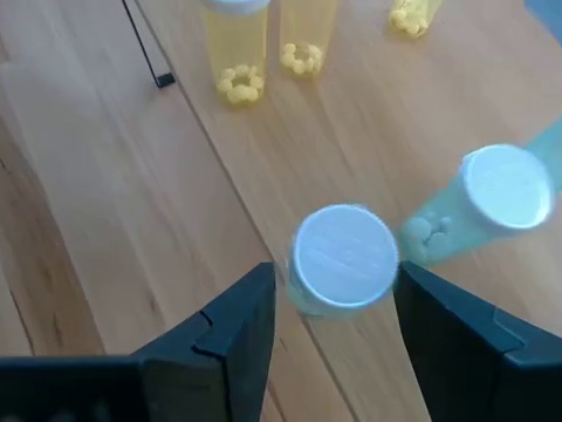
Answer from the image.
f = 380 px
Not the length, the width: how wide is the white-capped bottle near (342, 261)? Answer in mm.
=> 26 millimetres.
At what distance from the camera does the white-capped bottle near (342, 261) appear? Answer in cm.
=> 9.1 centimetres.
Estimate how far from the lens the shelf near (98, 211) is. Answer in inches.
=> 11.8 inches.
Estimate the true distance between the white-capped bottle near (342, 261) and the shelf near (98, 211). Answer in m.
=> 0.272 metres.
